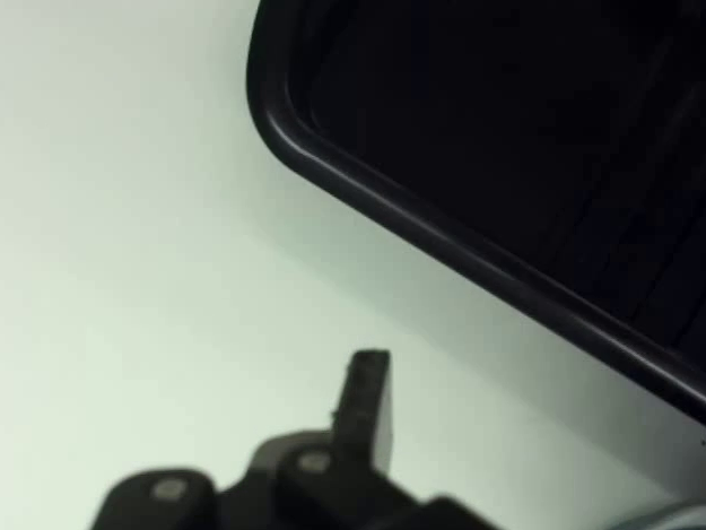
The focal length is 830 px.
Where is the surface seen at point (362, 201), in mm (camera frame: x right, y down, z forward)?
(3, -20, 269)

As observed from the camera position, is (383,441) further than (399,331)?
No

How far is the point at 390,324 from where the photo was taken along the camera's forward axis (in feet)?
0.965

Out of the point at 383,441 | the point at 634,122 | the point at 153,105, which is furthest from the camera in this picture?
the point at 153,105

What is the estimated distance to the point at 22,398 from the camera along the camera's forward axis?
0.308 metres

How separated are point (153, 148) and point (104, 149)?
0.017 metres

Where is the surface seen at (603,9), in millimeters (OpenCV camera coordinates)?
(91, -93, 292)

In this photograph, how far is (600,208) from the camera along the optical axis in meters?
0.289

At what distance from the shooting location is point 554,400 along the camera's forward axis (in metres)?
0.287

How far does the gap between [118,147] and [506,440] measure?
174 mm

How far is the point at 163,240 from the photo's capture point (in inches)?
12.04

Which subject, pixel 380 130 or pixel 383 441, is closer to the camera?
pixel 383 441

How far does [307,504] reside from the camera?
0.108 m

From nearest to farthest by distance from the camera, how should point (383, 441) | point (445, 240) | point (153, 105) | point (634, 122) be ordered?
point (383, 441) < point (445, 240) < point (634, 122) < point (153, 105)

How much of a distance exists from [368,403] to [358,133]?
180 millimetres

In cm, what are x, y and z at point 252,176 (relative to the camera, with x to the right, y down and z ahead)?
(-3.5, -3.2, 30.4)

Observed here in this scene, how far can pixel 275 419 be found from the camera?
29.7cm

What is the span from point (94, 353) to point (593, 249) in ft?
0.594

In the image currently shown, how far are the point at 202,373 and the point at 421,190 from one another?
101mm

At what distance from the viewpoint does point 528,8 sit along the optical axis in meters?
0.295

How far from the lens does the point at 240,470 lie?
297mm

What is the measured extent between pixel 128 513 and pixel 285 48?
0.198 m
